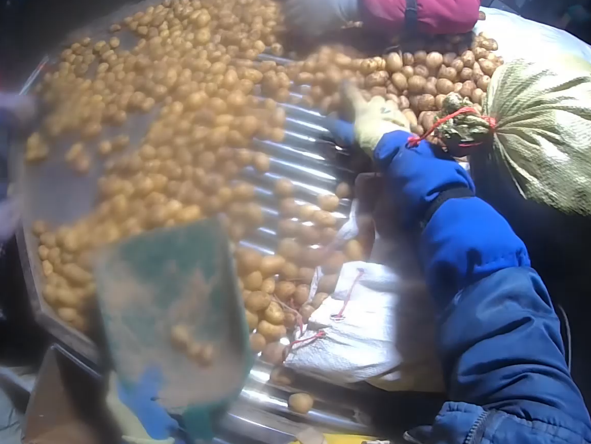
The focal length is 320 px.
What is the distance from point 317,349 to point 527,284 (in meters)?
0.271

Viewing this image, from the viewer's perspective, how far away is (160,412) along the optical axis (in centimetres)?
31.4

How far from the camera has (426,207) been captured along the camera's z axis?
1.093 ft

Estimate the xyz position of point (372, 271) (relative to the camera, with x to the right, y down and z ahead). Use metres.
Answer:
(0.107, 0.067, 0.421)

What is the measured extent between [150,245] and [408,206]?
1.067 ft

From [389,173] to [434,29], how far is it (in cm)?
32.0

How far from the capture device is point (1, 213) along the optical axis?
0.343 m

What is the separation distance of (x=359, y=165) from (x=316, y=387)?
0.355 meters

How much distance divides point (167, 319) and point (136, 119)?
42.2 centimetres

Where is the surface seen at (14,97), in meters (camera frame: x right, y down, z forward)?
(-0.632, -0.295, 0.465)

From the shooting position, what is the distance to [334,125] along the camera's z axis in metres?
0.539

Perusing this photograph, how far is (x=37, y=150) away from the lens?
50.6 centimetres

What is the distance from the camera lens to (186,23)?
24.67 inches

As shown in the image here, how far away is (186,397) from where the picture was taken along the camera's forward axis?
0.341 m

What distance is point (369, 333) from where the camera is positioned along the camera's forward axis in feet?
1.257

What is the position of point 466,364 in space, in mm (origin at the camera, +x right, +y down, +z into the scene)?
(134, 106, 198)

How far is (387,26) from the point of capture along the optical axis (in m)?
0.497
